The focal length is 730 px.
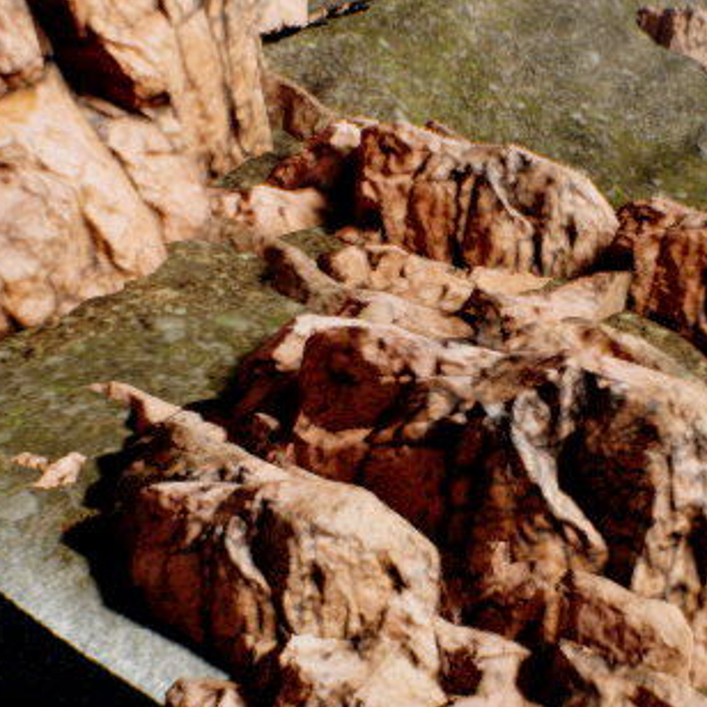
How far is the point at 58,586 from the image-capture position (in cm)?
2208

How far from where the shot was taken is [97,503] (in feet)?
81.5

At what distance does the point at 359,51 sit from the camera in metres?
69.8

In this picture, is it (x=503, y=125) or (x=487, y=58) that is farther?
(x=487, y=58)

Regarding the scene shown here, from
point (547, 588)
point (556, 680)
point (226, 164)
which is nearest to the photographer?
point (556, 680)

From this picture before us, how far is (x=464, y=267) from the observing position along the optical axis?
4440 centimetres

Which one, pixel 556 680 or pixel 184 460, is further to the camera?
pixel 184 460

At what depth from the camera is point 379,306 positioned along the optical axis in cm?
3575

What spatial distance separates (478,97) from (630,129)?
1550 centimetres

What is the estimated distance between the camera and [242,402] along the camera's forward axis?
2952cm

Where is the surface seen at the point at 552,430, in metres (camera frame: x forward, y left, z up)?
(21.48, -6.06, -2.32)

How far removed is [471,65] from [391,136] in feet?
109

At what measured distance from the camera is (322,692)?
57.5 ft

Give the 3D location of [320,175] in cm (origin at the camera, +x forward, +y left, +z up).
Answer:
(5002, 181, 1166)

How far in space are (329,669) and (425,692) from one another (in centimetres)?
256

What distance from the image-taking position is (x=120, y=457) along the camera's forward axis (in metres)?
26.4

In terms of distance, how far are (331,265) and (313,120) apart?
22.2 metres

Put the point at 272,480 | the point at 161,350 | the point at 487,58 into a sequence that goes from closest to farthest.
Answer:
the point at 272,480
the point at 161,350
the point at 487,58

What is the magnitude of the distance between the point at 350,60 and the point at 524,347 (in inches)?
1805

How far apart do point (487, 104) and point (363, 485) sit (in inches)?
2312

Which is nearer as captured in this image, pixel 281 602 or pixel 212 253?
pixel 281 602

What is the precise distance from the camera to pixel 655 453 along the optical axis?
2007cm

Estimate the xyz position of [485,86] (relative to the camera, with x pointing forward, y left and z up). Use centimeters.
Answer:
(7431, -1371, 2704)
